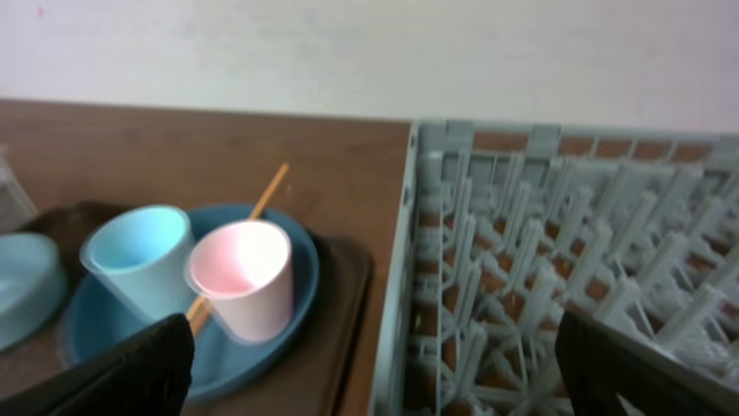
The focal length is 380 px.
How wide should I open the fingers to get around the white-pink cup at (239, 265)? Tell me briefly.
Around 7.1cm, I'd say.
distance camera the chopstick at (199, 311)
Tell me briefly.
Depth: 31.7cm.
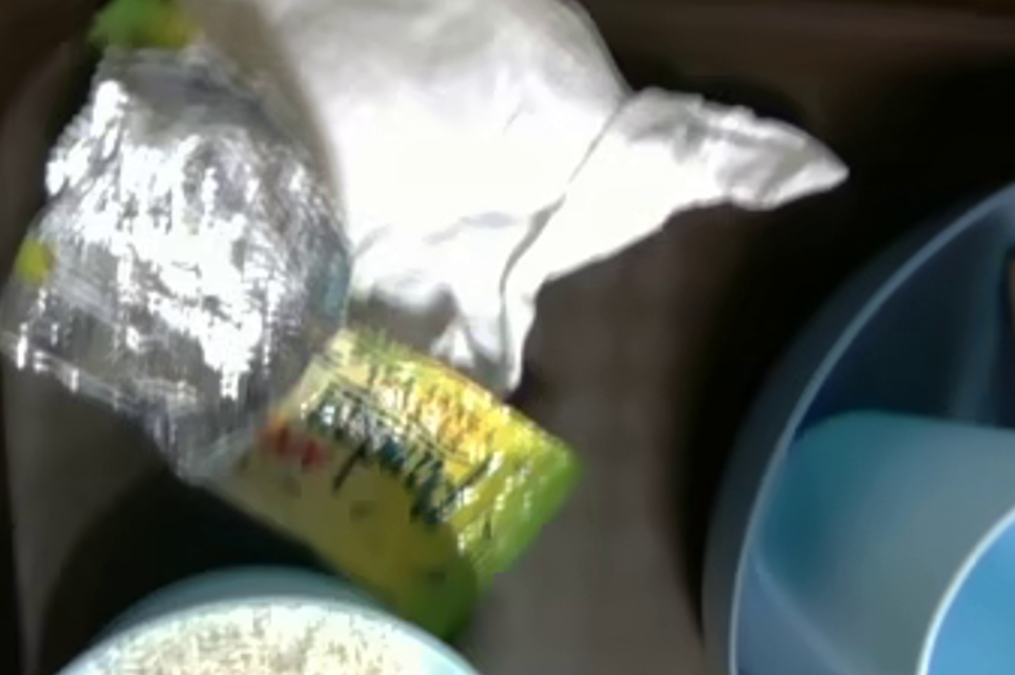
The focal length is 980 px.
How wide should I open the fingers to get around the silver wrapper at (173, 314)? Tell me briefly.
Around 6.5cm, I'd say.
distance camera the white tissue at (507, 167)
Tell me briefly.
Depth: 21.0cm.
